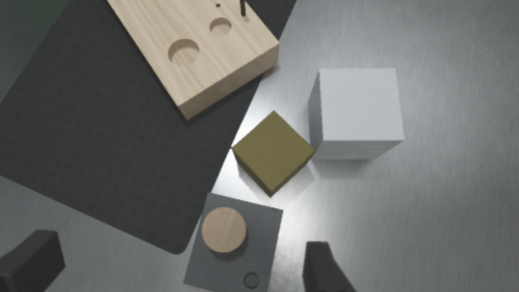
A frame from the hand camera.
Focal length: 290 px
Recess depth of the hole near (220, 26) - 9 mm
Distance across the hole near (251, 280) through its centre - 13 mm
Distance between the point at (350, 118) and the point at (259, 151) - 75 mm
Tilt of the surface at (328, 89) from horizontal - 0°
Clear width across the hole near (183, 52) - 30 mm
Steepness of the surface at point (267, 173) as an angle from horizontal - 0°
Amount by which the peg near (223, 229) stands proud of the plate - 22 mm
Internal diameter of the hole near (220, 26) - 21 mm
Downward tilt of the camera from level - 74°
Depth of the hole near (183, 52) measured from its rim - 12 mm
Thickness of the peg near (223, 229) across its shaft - 35 mm
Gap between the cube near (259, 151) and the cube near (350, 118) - 6 mm
